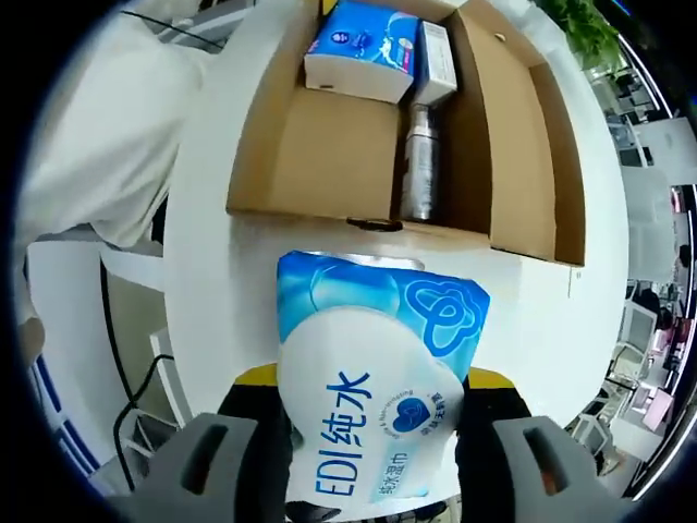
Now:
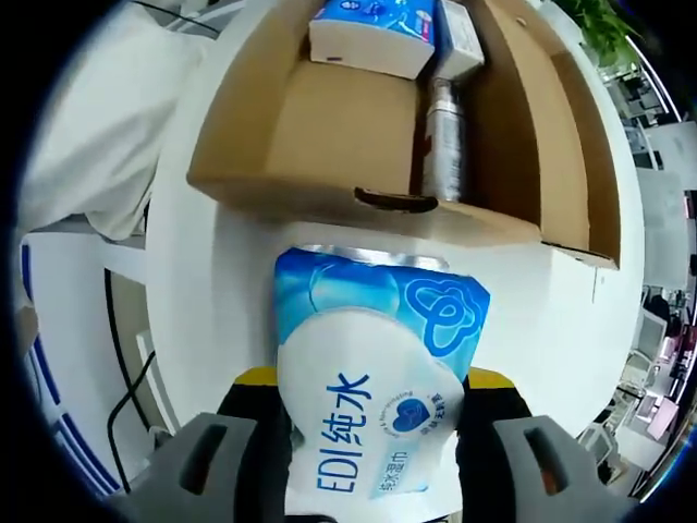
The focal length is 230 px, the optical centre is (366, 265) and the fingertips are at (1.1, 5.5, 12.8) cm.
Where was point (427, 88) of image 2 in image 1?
[408, 111]
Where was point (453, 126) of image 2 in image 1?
[428, 150]
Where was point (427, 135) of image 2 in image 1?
[406, 157]
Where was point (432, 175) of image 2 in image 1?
[409, 194]
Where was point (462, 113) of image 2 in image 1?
[436, 137]
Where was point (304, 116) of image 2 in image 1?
[302, 142]
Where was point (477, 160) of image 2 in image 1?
[449, 177]
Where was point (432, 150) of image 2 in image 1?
[409, 172]
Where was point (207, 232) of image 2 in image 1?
[222, 242]
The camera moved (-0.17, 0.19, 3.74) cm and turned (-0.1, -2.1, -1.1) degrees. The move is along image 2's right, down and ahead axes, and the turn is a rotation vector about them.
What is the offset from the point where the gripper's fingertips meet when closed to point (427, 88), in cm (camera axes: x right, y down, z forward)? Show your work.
In image 1: (408, 111)
Lens distortion: too large to triangulate
Depth by eye ~ 15.3 cm
Right of the camera ~ 5.4 cm
Down from the camera ~ -15.7 cm
Offset = (right, down, depth) - fingertips = (5.4, -15.7, 15.3) - (1.1, 5.5, 12.8) = (4.3, -21.2, 2.5) cm
Between the fingers? no
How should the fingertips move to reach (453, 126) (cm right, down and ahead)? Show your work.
In image 1: (428, 150)
Lens distortion: too large to triangulate
Depth by eye ~ 13.4 cm
Right of the camera ~ 6.2 cm
Down from the camera ~ -10.0 cm
Offset = (right, down, depth) - fingertips = (6.2, -10.0, 13.4) - (1.1, 5.5, 12.8) = (5.1, -15.5, 0.6) cm
Between the fingers? no
